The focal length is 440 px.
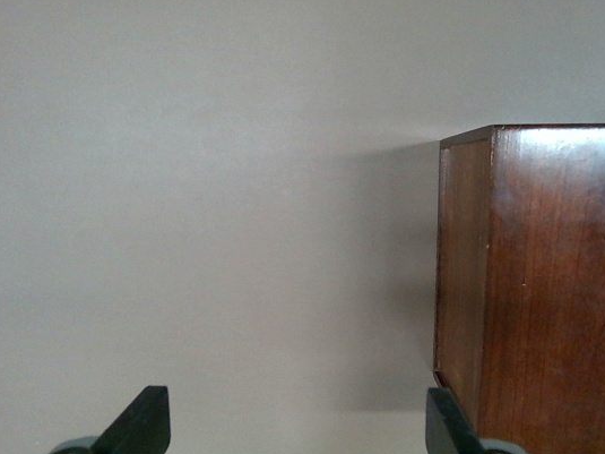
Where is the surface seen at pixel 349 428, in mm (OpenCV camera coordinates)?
(74, 315, 667)

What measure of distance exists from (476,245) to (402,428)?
0.366 metres

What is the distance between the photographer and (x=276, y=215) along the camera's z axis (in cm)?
63.6

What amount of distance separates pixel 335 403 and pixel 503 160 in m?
0.448

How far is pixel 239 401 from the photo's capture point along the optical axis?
26.63 inches

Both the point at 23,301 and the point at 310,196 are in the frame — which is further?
the point at 23,301

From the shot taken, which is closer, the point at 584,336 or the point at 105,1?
the point at 584,336

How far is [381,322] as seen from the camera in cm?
64.2

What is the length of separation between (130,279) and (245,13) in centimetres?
41.3

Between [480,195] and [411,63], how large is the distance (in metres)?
0.251

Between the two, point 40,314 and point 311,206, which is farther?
point 40,314

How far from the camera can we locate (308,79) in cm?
60.9

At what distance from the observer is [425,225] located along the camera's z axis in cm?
62.0

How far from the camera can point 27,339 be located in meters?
0.690

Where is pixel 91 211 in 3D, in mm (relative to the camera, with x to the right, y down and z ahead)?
(-309, -23, 657)

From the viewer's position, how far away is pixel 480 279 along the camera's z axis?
432 mm

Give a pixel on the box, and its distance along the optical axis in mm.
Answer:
(571, 298), 408 mm

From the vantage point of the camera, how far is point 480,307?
43.1 cm
